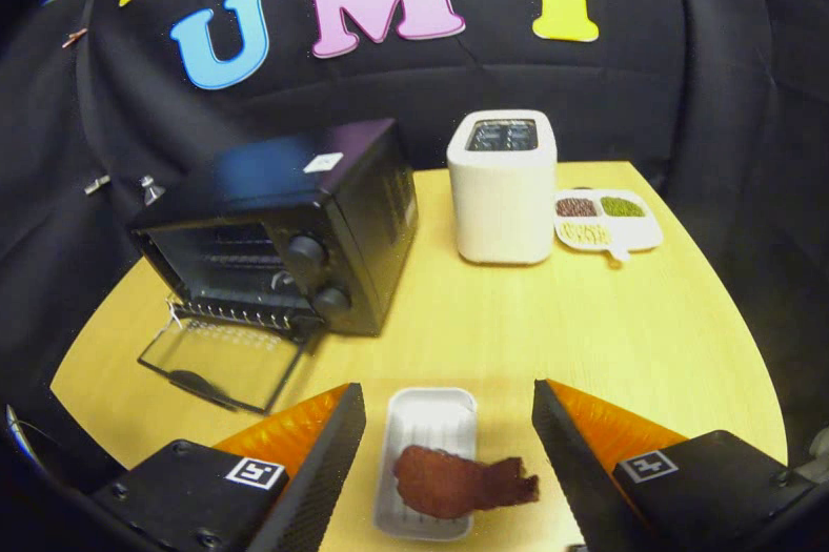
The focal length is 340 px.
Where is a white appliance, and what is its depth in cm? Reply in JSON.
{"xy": [500, 152], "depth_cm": 35.2}
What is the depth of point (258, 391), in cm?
30.6
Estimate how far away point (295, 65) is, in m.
0.65
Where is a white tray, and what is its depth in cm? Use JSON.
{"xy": [429, 417], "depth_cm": 23.9}
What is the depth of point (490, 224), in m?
0.40
